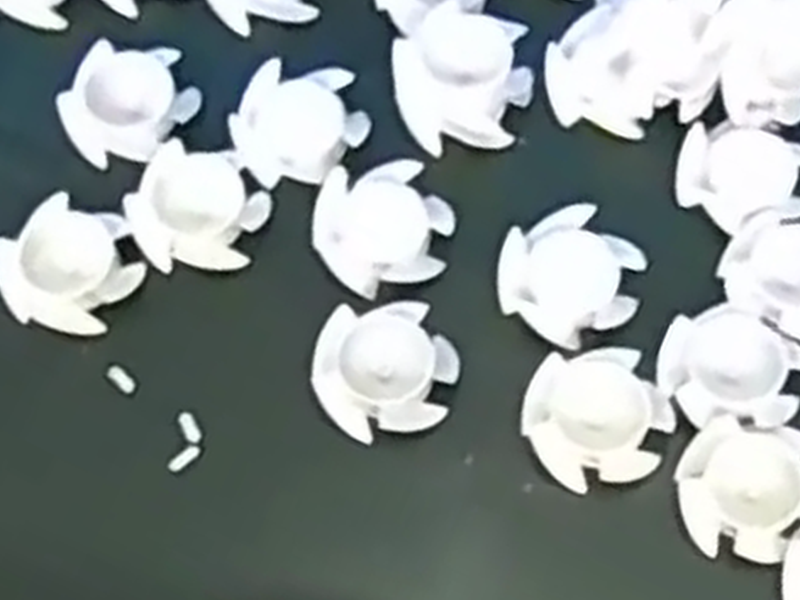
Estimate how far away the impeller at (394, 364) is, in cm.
37.9
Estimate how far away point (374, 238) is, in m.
0.387
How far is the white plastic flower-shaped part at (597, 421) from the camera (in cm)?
37.6
